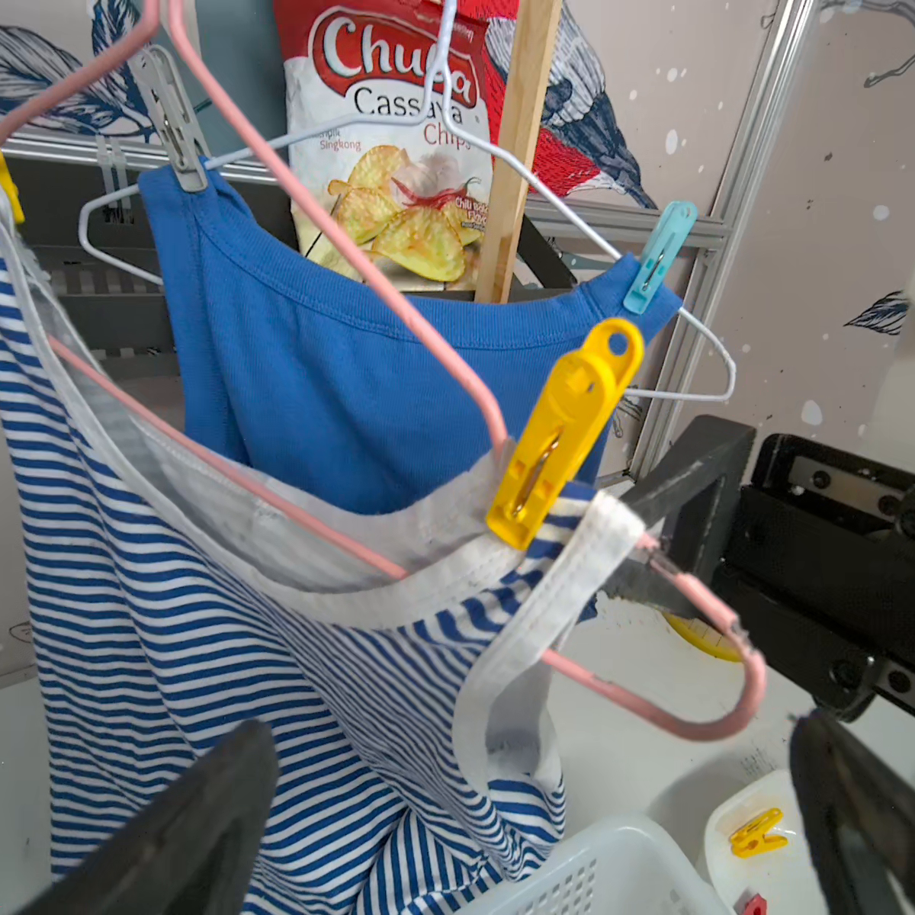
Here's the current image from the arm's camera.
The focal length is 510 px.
(1) vertical gripper-frame offset to the grey clothespin at pixel 167,120? Use millimetres. Answer in a sentence.
Solution: In the eye-in-hand camera, the up/down gap between the gripper's aim and the grey clothespin at pixel 167,120 is 108 mm up.
(2) Along the gripper's pointing direction, would the grey clothespin at pixel 167,120 lie beyond a 500 mm advance?
Solution: nope
(3) Which way is the grey clothespin at pixel 167,120 from the gripper, left or right? Answer in a sentence.
Solution: The grey clothespin at pixel 167,120 is positioned to the gripper's left.
